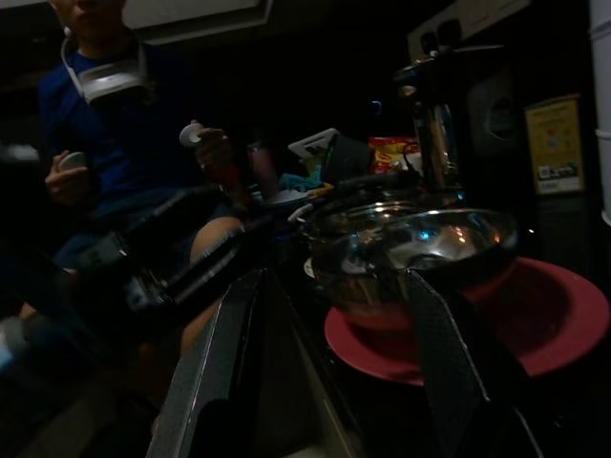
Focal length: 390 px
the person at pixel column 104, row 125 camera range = 101.0cm
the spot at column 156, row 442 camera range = 6.0cm
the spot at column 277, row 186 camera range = 133.5cm
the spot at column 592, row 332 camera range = 22.9cm
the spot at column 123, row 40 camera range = 102.8cm
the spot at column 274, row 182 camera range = 134.7cm
